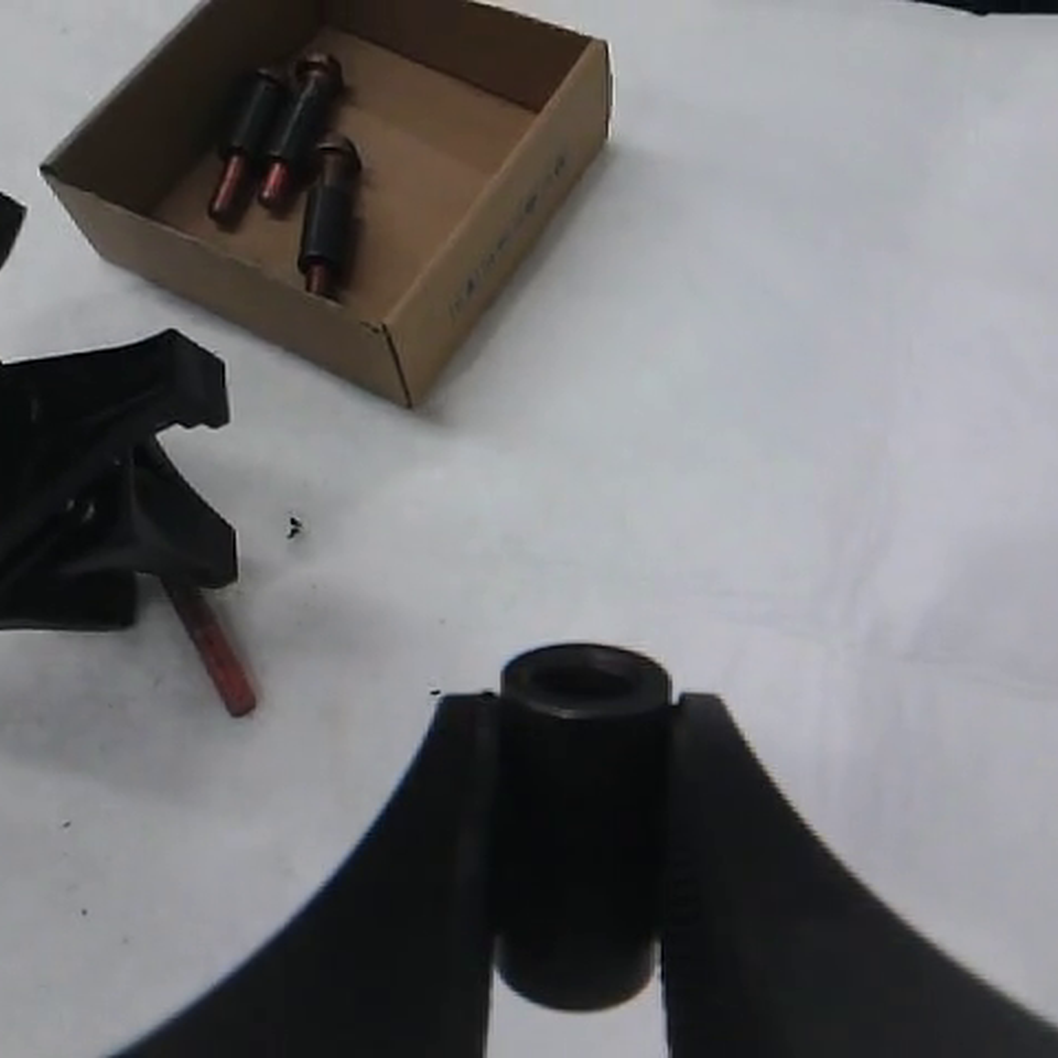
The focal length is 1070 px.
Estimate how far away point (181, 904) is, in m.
0.330
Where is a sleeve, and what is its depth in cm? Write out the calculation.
Location: (583, 858)
Endpoints: (573, 1011), (590, 645)
Size in the image = √((590 − 573)² + (1011 − 645)²) = 366 px
Physical size ≈ 3.7 cm
Distance from the camera = focal length × physical size ÷ size in the image = 1070 × 3.7 ÷ 366 = 10.8 cm
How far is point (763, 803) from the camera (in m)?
0.089
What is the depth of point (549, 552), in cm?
37.9
